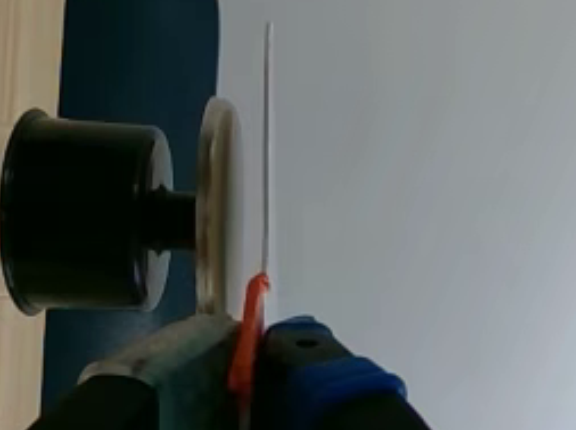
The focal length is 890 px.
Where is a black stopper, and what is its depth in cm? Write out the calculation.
Position in the image: (92, 217)
Endpoints: (96, 123), (96, 306)
Size in pixels = 306 - 123 = 183 px
Actual size ≈ 3.3 cm
Distance = focal length × actual size / size in pixels = 890 × 3.3 / 183 = 16.0 cm
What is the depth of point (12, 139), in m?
0.15
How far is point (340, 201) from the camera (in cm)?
129.1
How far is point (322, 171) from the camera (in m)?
1.25
